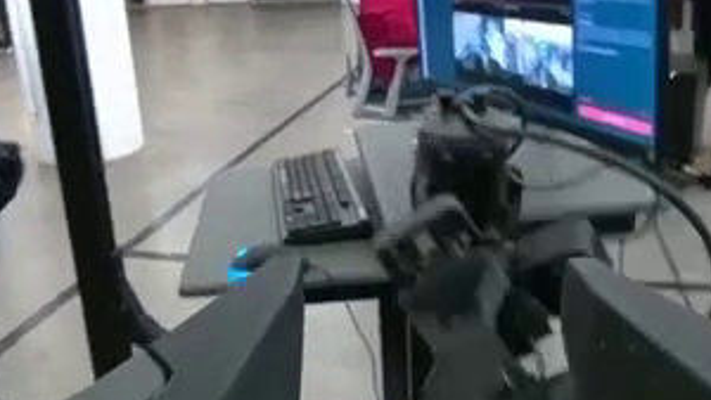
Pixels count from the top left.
Question: From the camera's point of view, is pixel (x=212, y=81) or pixel (x=629, y=263) farther away?
Answer: Pixel (x=212, y=81) lies farther out.

Question: Say the depth of pixel (x=209, y=112).
Answer: Approximately 5.29 metres.

Question: Looking at this photo, is pixel (x=141, y=237) or pixel (x=394, y=164) farther from where the picture was taken?
Answer: The farther one is pixel (x=141, y=237).

Question: Camera-to-pixel (x=380, y=50) range?
Answer: About 3.52 metres from the camera.

Question: Tell me how far into the scene pixel (x=48, y=285) sits, measured from the camera.
Answer: That's 3.15 metres.

